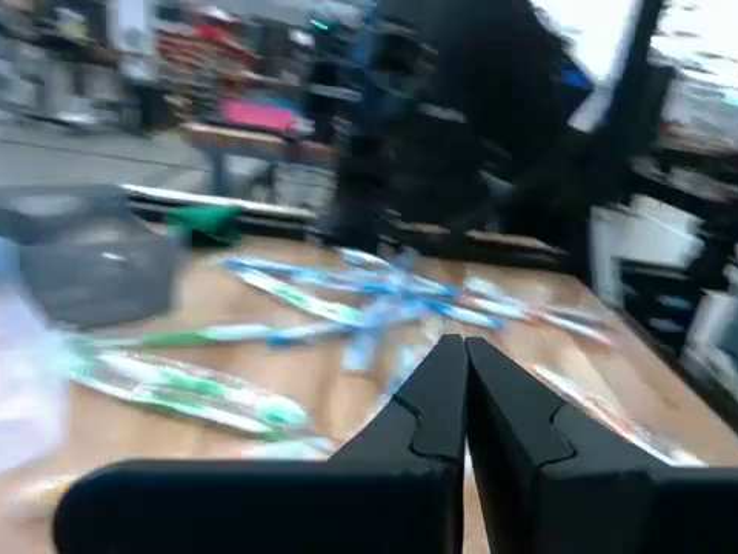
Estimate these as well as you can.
what is distance between the spot at (280, 191) and the spot at (169, 82)
Answer in cm. 269 cm
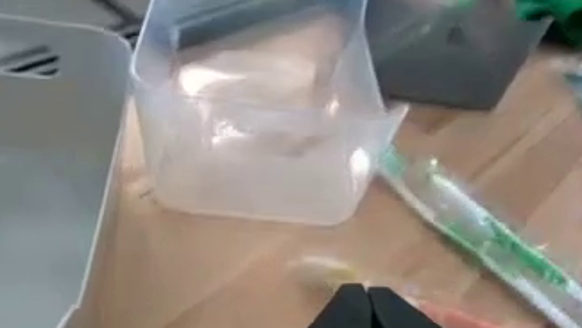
what is distance between the spot at (312, 76) and the spot at (67, 155)
Answer in cm. 20 cm
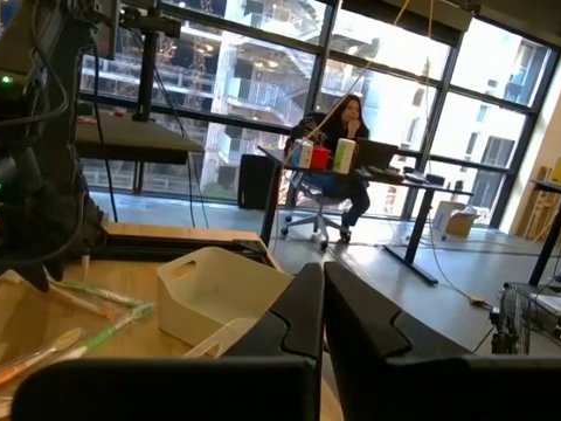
what is distance between the spot at (452, 303) and the spot at (451, 264)
Answer in cm. 84 cm
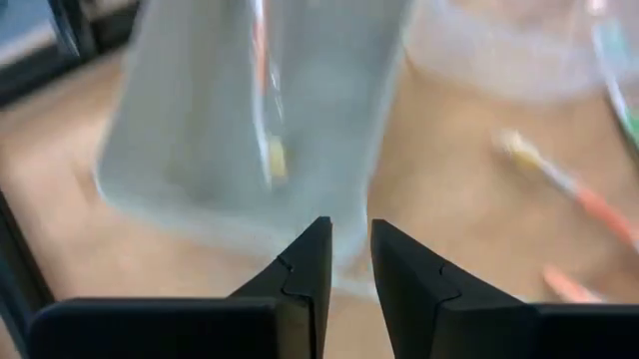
what is distance between the spot at (148, 250) and the spot at (283, 179)
Answer in cm. 11 cm
